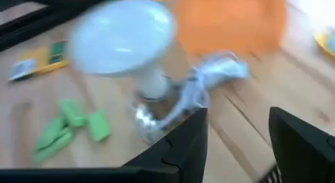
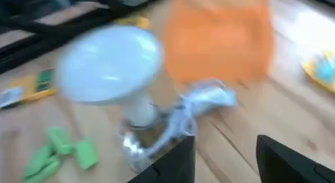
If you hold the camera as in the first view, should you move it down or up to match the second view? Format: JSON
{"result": "up"}
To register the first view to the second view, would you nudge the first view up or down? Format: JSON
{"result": "down"}
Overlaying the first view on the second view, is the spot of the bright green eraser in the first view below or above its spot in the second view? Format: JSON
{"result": "above"}
